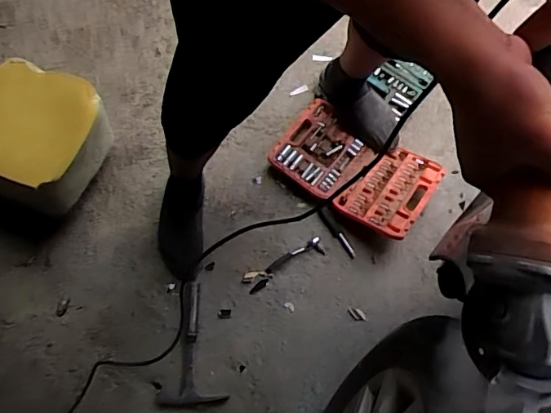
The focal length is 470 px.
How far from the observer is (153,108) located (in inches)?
49.85

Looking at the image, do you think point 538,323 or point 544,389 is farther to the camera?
point 544,389

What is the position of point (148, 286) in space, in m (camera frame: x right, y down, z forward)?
(-0.293, 0.184, 1.089)

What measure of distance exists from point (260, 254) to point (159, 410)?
0.41 m

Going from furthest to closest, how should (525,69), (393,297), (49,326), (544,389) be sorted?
(393,297) > (49,326) > (544,389) > (525,69)

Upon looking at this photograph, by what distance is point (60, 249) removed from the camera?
110.3 cm

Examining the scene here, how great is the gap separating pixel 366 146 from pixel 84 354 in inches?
33.27

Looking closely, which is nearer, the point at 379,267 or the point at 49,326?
the point at 49,326

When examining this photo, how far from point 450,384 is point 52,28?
53.79 inches

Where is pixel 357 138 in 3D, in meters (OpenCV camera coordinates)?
(0.214, -0.179, 1.259)

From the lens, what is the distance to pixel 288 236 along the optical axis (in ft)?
3.83

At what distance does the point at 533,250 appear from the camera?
12.91 inches

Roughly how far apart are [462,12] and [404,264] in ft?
2.94

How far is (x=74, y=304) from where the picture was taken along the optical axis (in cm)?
105.0

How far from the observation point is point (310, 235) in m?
1.18

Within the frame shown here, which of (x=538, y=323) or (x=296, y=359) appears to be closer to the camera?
(x=538, y=323)

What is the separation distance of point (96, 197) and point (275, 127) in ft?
1.63

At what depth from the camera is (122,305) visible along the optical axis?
1.07m

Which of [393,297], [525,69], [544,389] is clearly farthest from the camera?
[393,297]

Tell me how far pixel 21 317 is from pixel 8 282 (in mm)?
101

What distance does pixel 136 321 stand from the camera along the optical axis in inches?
41.82

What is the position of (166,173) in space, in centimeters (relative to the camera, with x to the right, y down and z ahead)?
(-27.5, -8.4, 119.1)

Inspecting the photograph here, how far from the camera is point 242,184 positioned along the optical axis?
1.22m
